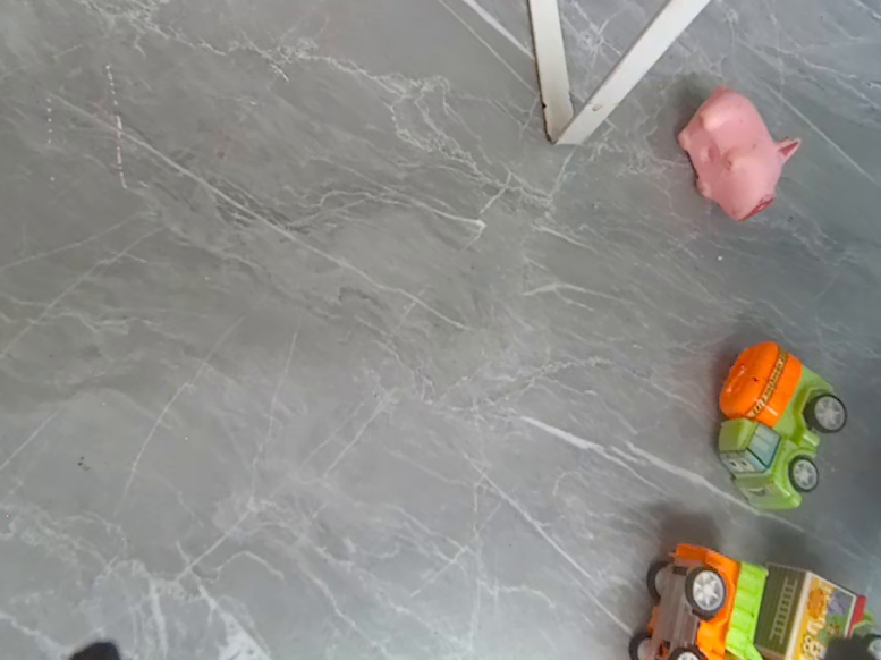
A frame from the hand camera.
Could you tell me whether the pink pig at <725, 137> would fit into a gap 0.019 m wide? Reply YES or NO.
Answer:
NO
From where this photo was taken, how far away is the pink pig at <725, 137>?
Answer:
289 mm
